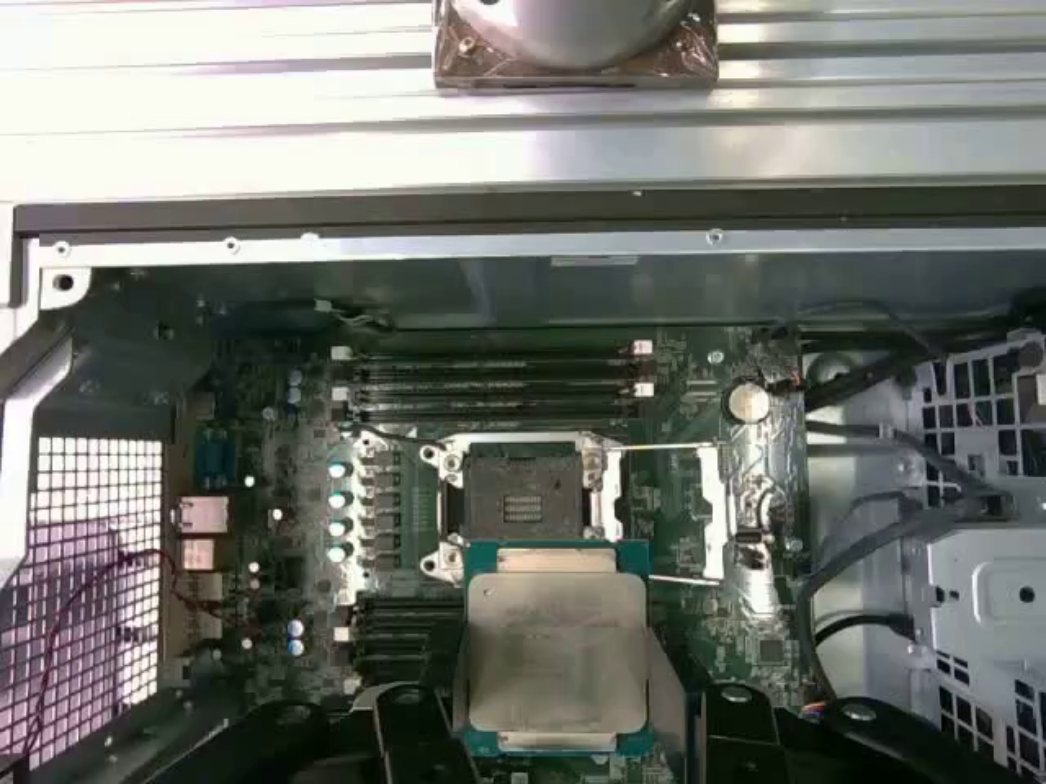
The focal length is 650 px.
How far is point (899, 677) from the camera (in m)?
0.328
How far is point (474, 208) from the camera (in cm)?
18.4
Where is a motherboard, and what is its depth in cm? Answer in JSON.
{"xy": [362, 456], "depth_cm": 32.7}
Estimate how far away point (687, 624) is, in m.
0.319
